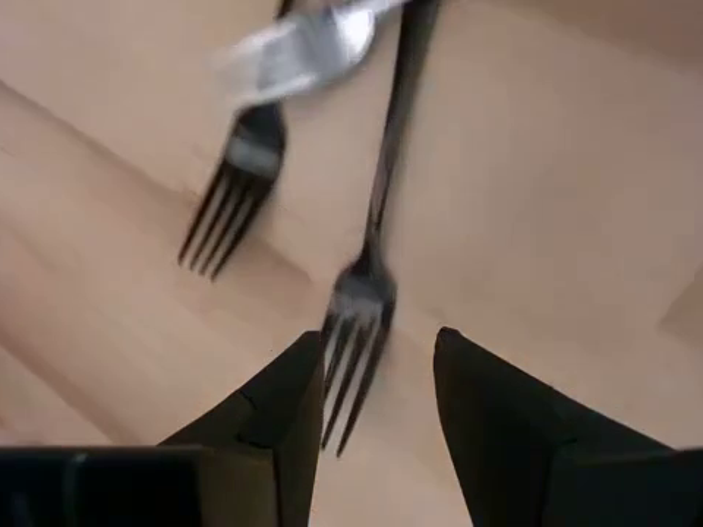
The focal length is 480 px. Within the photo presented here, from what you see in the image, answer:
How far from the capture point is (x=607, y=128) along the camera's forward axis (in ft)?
0.464

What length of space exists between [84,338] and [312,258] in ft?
0.458

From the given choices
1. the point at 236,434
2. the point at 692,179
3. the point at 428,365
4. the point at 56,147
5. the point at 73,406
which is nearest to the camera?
the point at 236,434

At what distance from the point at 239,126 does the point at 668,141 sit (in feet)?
0.471

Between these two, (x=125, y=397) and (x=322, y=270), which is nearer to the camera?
(x=322, y=270)

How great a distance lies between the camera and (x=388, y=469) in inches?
7.26

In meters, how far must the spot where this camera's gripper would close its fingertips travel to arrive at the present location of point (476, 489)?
0.036

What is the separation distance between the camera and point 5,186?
24.5 centimetres

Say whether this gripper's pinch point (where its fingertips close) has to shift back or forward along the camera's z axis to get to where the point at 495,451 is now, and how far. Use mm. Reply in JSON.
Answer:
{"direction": "back", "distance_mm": 33}

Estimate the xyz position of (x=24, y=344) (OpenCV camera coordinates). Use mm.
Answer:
(-182, 45, 257)

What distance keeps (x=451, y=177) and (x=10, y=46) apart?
22.5cm

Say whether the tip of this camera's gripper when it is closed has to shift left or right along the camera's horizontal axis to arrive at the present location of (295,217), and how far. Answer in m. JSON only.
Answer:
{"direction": "left", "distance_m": 0.029}

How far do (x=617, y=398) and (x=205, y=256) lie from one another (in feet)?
0.529

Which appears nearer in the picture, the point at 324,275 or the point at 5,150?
the point at 324,275

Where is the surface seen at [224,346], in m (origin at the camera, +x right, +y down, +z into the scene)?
(-0.055, 0.036, 0.205)

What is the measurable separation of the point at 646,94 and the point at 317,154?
105 mm

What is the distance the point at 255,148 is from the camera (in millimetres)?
184

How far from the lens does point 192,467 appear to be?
0.035 metres

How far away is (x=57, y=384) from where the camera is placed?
252 millimetres

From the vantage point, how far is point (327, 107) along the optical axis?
0.172m

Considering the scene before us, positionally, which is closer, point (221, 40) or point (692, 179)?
point (692, 179)

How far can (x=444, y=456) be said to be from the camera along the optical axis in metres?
0.175

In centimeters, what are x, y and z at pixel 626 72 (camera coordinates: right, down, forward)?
(7.8, -5.5, 13.8)

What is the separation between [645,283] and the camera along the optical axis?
0.143 meters

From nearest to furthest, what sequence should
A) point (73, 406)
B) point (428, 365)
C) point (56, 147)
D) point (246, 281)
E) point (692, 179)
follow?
point (692, 179), point (428, 365), point (246, 281), point (56, 147), point (73, 406)

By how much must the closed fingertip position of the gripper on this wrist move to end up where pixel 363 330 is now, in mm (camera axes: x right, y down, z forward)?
(-3, 6, 70)

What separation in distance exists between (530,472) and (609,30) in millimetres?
129
